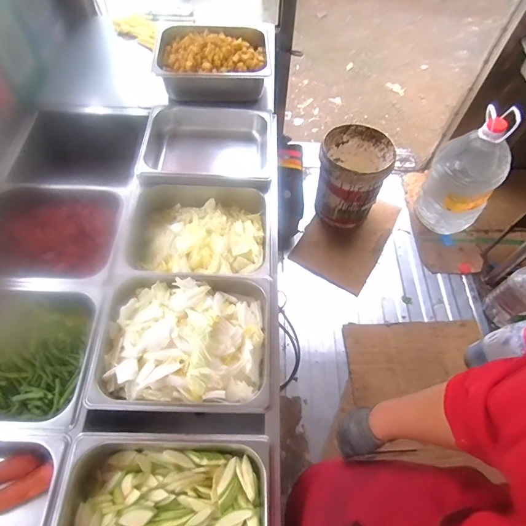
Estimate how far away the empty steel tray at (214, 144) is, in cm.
97.1
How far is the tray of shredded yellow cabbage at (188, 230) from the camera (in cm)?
85.1
